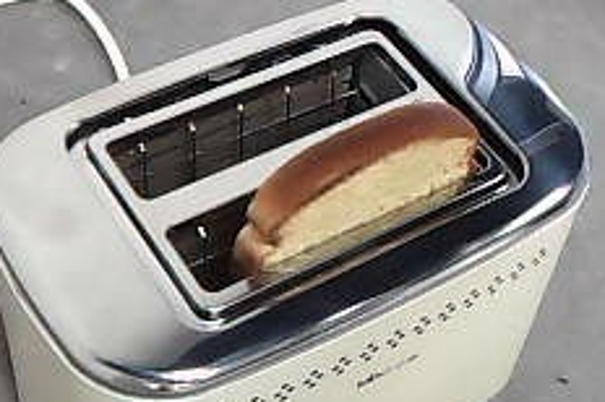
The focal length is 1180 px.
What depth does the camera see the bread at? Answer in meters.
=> 0.451m
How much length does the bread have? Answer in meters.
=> 0.103m
